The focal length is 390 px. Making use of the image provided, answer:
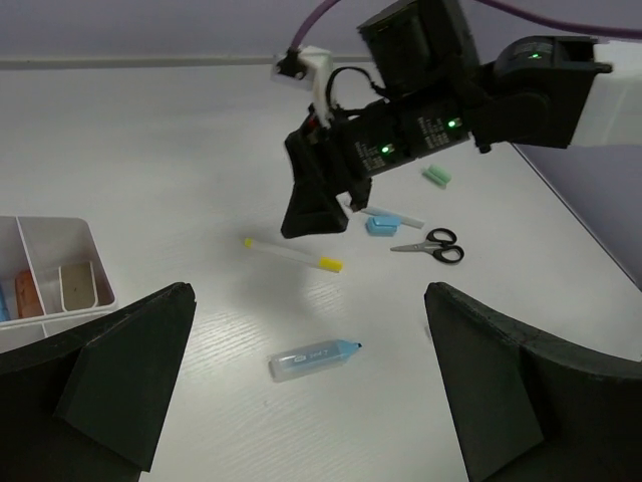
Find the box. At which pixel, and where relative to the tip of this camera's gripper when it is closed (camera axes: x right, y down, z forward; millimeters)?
(77, 237), offset (-216, -25, 200)

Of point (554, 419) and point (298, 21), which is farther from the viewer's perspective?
point (298, 21)

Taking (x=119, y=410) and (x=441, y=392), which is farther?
(x=441, y=392)

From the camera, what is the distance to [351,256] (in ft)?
1.66

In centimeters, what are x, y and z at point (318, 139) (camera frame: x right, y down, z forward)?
(-0.5, -9.1, 33.1)

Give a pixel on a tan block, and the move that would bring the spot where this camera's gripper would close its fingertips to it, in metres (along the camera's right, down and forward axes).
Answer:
(75, 285), offset (-0.214, 0.018, 0.195)

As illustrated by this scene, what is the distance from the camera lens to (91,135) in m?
0.48

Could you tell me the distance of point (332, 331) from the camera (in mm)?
442

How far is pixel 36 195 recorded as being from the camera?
41.2 cm

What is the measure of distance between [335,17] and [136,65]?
1.195 ft

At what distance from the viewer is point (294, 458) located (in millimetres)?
360

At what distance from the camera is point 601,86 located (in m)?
0.25

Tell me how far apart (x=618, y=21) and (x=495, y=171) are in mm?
307

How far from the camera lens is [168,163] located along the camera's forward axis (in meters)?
0.49

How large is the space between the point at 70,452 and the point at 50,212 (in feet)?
1.34

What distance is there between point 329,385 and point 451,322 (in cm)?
31.1

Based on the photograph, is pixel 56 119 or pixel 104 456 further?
pixel 56 119

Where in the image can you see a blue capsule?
[314, 358]

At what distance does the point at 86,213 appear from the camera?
0.42 meters

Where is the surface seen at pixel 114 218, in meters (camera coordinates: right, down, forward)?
(-0.229, -0.031, 0.427)
